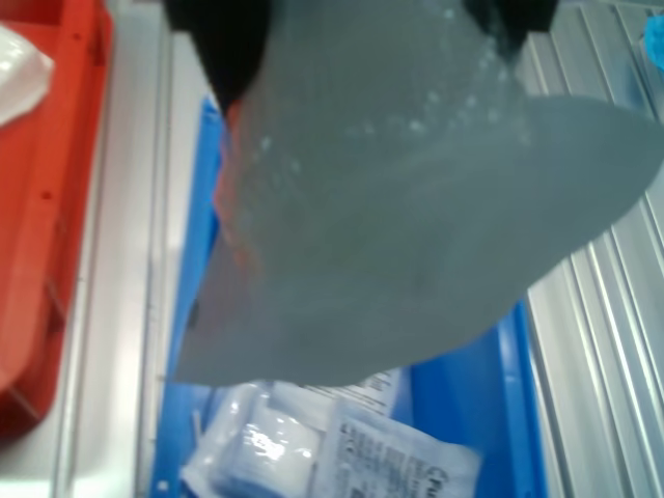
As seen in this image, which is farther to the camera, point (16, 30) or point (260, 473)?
point (16, 30)

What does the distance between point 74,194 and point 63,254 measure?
0.122 feet

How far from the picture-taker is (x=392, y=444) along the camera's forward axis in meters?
0.292

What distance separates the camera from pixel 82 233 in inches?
15.02

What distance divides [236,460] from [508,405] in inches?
5.49

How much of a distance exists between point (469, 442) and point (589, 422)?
14.4 centimetres

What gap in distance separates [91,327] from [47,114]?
119mm

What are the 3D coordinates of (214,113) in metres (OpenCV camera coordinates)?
(-0.055, -0.060, 0.293)

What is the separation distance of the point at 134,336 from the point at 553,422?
25.7 cm

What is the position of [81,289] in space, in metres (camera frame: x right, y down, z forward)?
(-0.144, 0.027, 0.367)

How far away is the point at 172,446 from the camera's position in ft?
0.750

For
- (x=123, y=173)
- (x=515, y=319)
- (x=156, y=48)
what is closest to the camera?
(x=515, y=319)

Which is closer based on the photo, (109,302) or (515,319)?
(515,319)

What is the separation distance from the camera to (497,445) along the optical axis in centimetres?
26.6

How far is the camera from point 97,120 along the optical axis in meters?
0.417

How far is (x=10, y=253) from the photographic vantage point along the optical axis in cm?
36.7

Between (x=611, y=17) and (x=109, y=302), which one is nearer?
(x=109, y=302)

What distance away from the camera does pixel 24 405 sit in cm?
29.8

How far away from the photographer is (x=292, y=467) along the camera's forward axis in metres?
0.318

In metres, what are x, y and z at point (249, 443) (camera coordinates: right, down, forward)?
(-0.042, 0.101, 0.318)

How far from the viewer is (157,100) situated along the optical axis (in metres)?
0.438

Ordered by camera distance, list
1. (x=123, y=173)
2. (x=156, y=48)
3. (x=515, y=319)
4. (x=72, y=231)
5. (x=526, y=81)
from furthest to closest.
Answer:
(x=526, y=81)
(x=156, y=48)
(x=123, y=173)
(x=72, y=231)
(x=515, y=319)

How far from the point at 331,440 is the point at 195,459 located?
71mm
